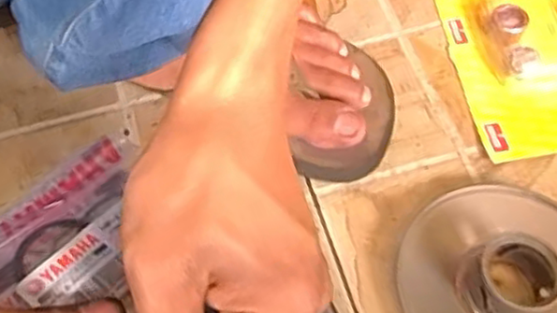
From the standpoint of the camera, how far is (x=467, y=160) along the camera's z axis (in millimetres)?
436

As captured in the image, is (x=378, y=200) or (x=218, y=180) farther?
(x=378, y=200)

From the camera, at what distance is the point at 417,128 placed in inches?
17.58

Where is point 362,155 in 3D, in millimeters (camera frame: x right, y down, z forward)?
(51, -1, 419)

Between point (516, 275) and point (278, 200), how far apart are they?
214mm

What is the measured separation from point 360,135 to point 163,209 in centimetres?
20.4

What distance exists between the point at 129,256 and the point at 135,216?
0.014m

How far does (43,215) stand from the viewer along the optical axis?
288 millimetres

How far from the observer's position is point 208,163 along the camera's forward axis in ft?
0.767

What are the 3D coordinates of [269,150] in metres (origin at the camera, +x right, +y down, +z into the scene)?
(-0.004, -0.002, 0.247)

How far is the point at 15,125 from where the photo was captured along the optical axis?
444 millimetres

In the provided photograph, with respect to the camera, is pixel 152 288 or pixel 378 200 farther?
pixel 378 200

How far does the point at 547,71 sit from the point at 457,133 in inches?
2.87

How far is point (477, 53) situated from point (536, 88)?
4.6cm

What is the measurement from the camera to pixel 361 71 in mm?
442

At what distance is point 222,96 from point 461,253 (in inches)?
8.47

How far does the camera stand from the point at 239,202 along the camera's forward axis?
233 millimetres

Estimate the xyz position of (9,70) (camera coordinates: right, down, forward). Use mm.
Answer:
(-192, -61, 468)

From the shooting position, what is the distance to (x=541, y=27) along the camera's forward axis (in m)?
0.471

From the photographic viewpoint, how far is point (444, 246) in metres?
0.404
